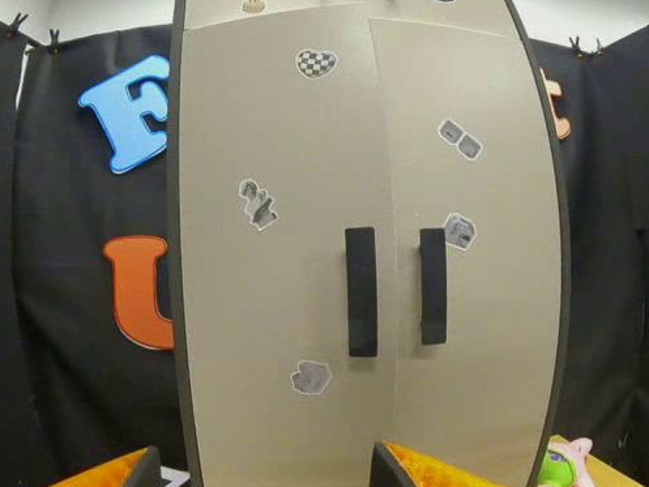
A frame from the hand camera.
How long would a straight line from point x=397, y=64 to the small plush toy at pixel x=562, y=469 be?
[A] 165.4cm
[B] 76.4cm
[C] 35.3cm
[B]
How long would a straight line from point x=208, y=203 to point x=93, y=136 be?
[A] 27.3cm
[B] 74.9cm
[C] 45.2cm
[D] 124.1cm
[B]
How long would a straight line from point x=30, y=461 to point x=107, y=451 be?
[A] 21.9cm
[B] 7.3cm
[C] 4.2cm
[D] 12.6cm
[A]
